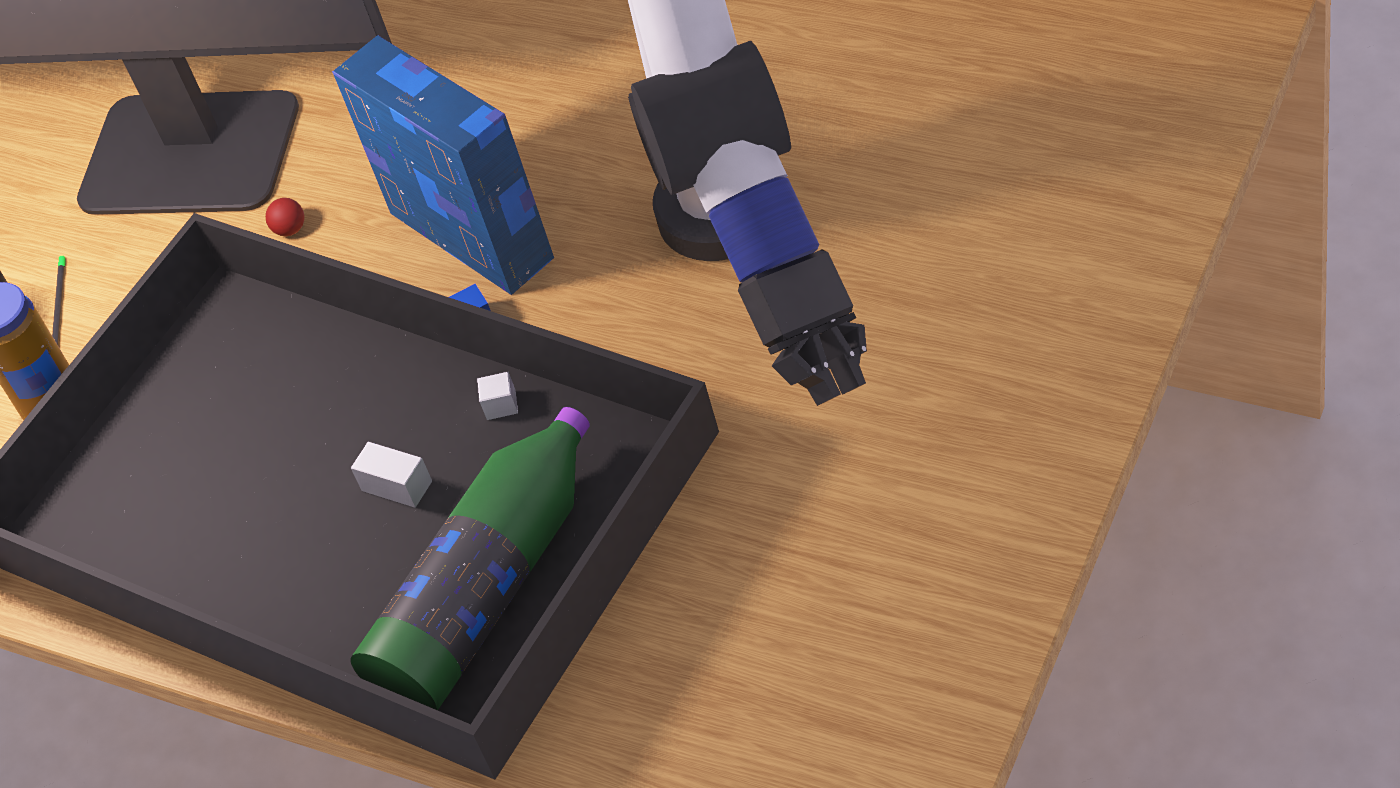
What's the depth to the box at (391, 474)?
235cm
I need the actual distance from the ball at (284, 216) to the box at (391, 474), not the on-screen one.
38cm
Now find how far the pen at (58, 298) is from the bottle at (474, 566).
67cm
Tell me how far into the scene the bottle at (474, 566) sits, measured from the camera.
221cm
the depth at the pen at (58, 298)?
262cm
